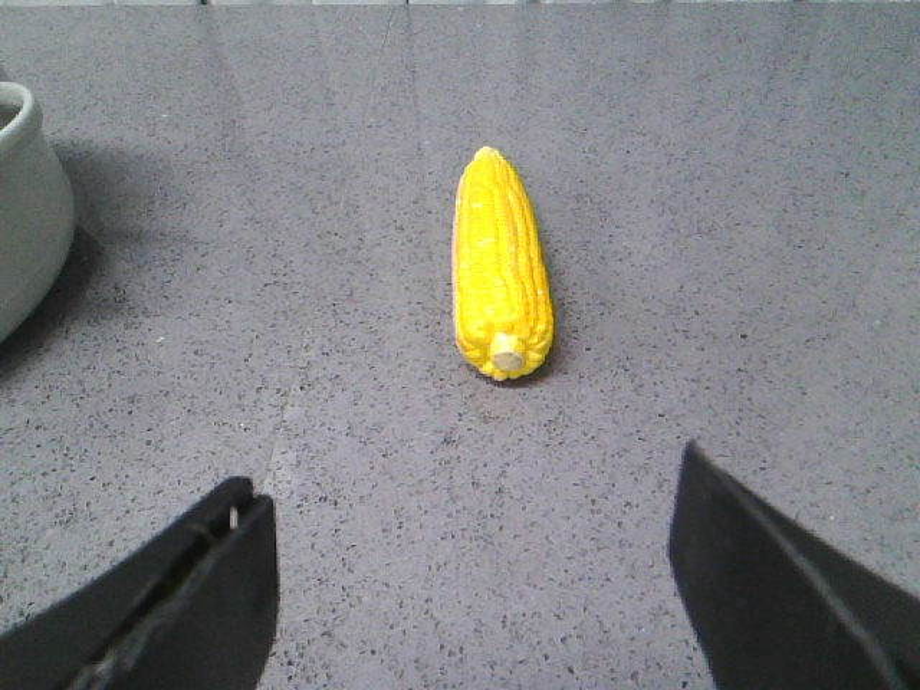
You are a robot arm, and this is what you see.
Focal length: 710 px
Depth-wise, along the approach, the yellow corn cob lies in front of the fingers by 22.3 cm.
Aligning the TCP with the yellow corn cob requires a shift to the right.
